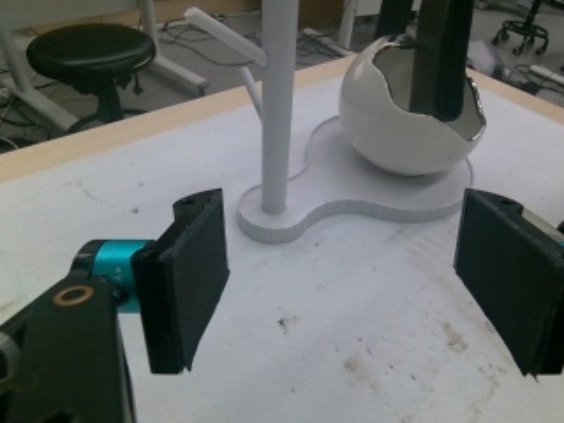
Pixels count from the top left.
So which is further, the point at <348, 37> or the point at <411, 138>?
point at <348, 37>
Straight-line distance, the point at <540, 263> to the point at <517, 381>, in inches?
8.3
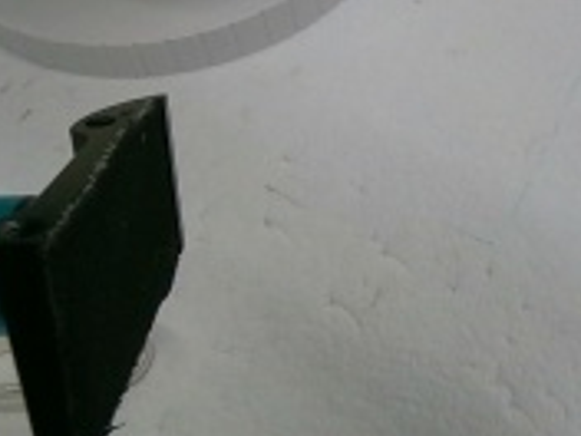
So which is further, the point at <51, 87> or the point at <338, 338>?
point at <51, 87>
Straight-line distance, the point at <103, 322> to the point at <338, 338>, in inches?
3.9
